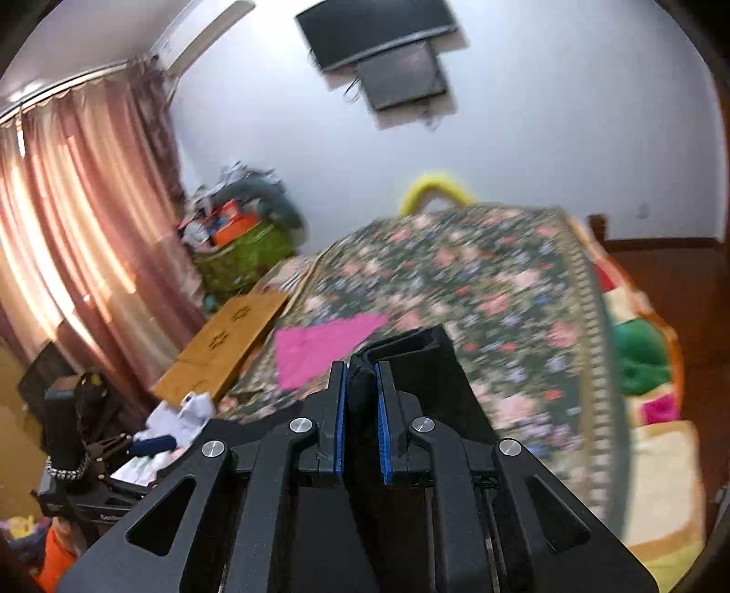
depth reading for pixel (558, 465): 19.5cm
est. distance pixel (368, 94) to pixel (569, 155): 105.3cm
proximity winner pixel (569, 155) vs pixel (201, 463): pixel (201, 463)
